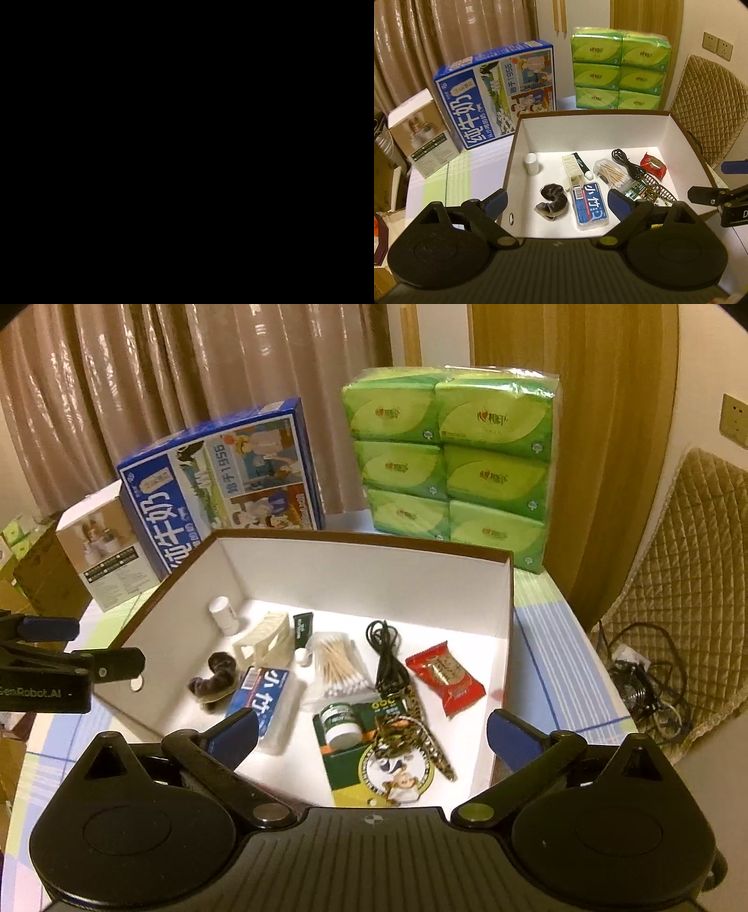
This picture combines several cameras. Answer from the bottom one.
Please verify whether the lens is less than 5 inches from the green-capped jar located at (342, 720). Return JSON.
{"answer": false}
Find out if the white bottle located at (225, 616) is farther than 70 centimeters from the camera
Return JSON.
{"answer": false}
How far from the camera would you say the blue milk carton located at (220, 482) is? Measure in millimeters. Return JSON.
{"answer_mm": 424}
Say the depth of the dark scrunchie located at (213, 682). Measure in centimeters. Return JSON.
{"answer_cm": 33.1}
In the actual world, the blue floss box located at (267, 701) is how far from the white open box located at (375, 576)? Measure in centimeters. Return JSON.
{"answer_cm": 16.9}
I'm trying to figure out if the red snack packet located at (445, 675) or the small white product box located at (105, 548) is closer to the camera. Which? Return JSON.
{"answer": "red snack packet"}
